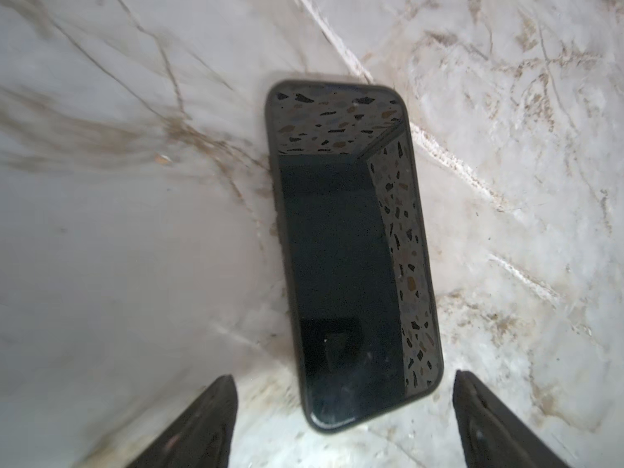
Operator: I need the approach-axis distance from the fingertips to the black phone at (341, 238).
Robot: Around 6.0 centimeters forward.
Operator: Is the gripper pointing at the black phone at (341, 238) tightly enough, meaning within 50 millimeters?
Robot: yes
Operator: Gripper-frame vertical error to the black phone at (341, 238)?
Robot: Go 2.4 centimeters up.
